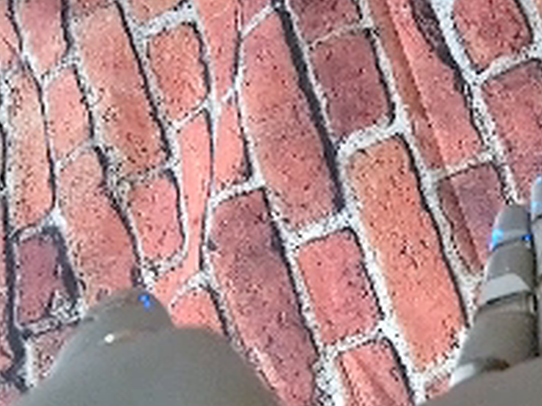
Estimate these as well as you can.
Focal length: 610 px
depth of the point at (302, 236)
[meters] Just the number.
0.562

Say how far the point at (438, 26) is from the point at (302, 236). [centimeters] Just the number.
21.2

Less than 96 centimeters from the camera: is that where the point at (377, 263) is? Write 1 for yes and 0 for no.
1

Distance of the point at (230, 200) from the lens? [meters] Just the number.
0.585

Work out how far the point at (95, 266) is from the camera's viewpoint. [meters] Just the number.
0.727

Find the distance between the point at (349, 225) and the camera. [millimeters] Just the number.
548

